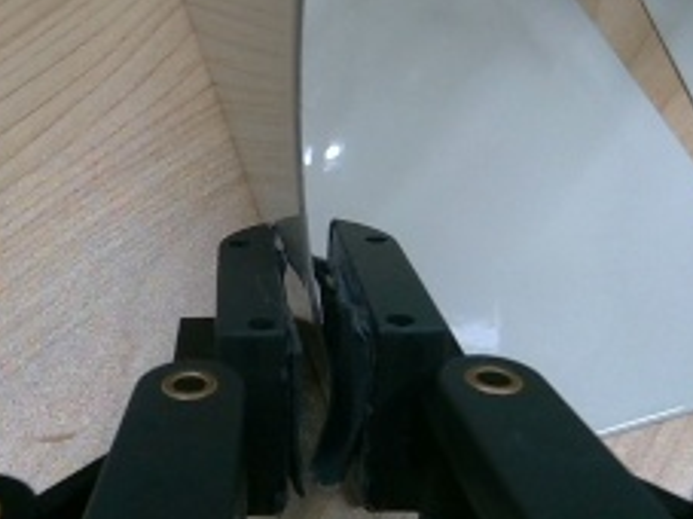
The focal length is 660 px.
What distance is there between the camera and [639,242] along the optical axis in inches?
5.02

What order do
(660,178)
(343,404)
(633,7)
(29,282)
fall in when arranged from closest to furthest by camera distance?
(343,404)
(29,282)
(660,178)
(633,7)

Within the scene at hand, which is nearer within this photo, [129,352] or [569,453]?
[569,453]

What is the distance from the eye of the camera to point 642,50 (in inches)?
6.09

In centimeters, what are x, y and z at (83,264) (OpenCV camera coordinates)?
(-4.6, 0.1, 11.2)

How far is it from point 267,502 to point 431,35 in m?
0.109

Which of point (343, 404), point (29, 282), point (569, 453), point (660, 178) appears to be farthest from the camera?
point (660, 178)

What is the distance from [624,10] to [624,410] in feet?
0.317

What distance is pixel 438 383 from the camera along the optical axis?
7.6cm

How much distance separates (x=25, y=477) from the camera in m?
0.091

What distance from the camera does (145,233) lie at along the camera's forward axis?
11.6 centimetres

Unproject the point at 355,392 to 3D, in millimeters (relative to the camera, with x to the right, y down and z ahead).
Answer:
(1, 17, 85)

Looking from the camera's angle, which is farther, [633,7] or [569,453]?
[633,7]

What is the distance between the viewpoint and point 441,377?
3.00 inches

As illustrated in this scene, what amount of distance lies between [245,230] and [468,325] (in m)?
0.041

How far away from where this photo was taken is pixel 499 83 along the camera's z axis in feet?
0.476

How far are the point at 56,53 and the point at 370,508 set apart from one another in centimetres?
11.3

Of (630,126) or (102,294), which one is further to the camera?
(630,126)

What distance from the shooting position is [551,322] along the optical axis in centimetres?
11.6

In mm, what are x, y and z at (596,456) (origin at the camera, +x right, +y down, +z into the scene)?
(23, 18, 64)

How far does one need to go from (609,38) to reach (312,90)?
67 millimetres

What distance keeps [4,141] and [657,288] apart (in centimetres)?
12.4

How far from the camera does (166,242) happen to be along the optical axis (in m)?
0.116
